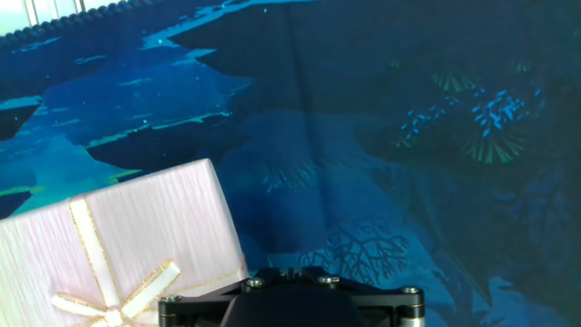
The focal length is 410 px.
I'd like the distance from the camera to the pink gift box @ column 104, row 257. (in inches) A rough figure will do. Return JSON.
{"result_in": 9}
